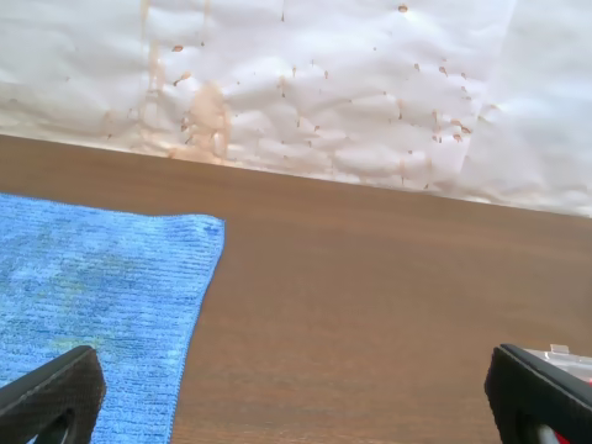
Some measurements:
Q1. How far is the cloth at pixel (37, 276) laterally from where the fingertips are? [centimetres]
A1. Left: 22.8cm.

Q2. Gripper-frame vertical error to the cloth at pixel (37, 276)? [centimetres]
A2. Down: 12.1cm.

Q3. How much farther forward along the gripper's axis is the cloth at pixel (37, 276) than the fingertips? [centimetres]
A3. About 20.2cm.

